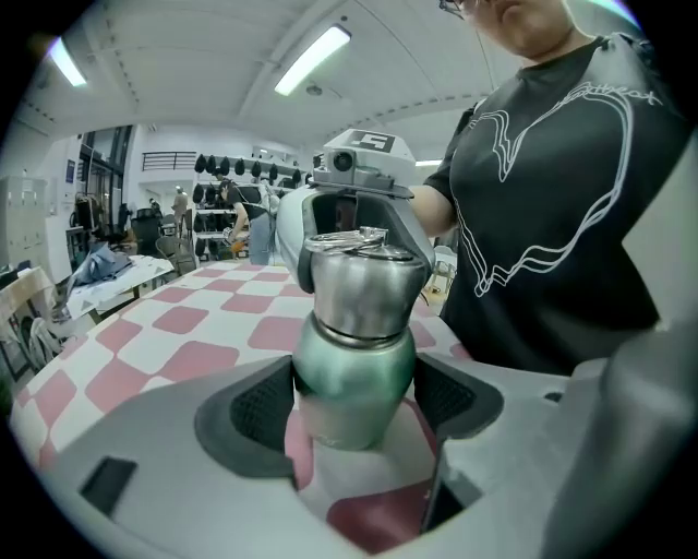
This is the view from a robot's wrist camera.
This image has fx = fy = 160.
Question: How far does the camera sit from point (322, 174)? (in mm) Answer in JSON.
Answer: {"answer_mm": 133}

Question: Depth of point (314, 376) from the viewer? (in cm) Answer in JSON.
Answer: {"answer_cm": 7.9}

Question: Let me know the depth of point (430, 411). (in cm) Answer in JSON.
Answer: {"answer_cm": 7.0}

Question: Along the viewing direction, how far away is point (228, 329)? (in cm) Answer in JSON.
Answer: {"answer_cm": 19.0}

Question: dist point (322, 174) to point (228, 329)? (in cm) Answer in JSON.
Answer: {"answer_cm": 22.6}

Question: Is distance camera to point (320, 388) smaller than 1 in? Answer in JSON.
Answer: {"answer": false}

